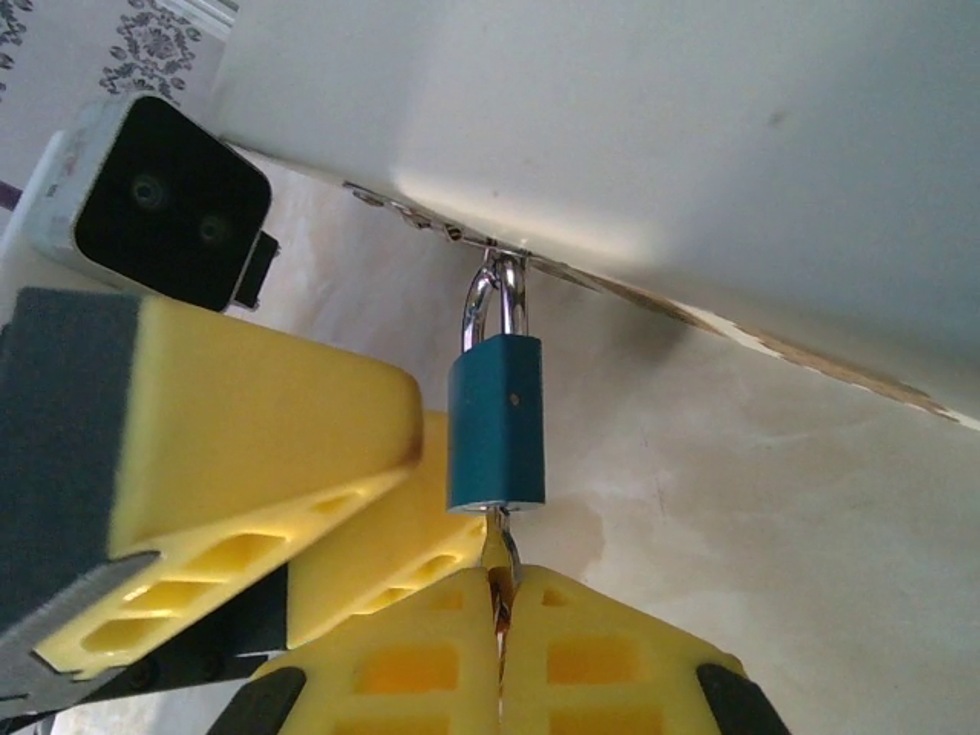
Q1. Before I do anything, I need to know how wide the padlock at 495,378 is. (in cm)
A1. Just about 1.4cm.

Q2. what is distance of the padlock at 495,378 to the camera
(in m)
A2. Around 0.089m.

